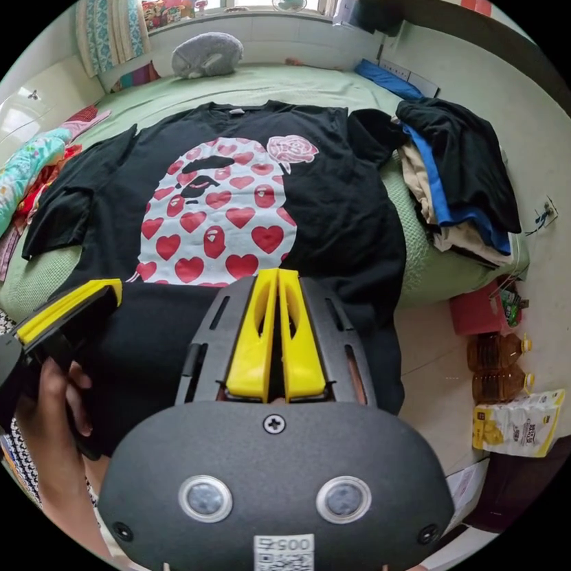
the surface at 420,375 to the surface at 372,251 straight line - 592 millimeters
line length the surface at 277,188 to the surface at 269,184 - 13 millimeters
the surface at 413,281 / the surface at 183,229 distance - 321 millimeters
